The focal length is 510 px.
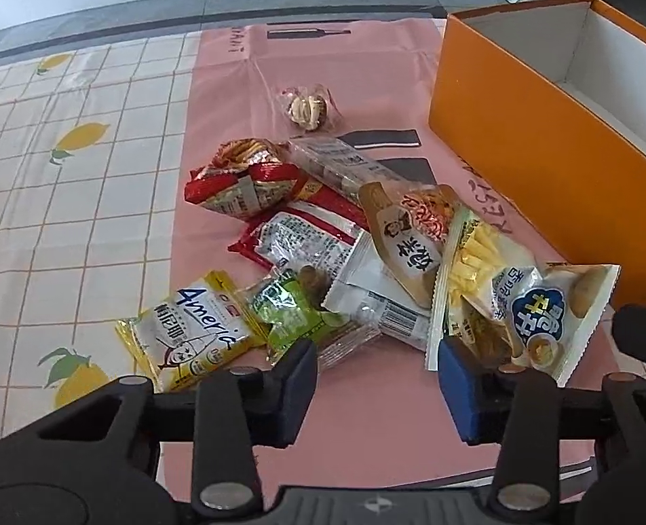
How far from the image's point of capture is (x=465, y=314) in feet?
0.883

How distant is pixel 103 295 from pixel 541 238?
32.7 centimetres

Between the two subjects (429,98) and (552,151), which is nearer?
(552,151)

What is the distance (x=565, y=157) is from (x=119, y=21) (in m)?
1.575

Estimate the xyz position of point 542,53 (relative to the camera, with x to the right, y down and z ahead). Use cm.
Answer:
(22.1, -21.2, 45.0)

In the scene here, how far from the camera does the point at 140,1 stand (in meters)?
1.515

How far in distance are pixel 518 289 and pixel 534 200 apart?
121 millimetres

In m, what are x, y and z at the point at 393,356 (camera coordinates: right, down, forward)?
(0.043, 0.058, 0.307)

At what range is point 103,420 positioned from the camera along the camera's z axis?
88 mm

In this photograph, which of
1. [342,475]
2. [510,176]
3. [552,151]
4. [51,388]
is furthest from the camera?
[510,176]

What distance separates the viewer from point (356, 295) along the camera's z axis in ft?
0.998

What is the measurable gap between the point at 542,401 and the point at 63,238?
1.228 feet

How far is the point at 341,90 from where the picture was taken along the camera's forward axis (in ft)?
1.552

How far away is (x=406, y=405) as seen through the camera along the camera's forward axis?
0.287 m

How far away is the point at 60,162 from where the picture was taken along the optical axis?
0.417 metres

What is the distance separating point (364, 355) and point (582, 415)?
0.224 m

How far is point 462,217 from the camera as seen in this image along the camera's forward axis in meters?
0.308

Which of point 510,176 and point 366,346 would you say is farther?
point 510,176

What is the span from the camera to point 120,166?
1.354 ft

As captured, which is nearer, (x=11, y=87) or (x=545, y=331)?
(x=545, y=331)

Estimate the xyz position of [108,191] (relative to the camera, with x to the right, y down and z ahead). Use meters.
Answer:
(-0.181, -0.056, 0.394)

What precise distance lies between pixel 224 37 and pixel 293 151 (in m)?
0.266

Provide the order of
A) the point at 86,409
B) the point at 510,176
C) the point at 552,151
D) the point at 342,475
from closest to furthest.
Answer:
the point at 86,409, the point at 342,475, the point at 552,151, the point at 510,176
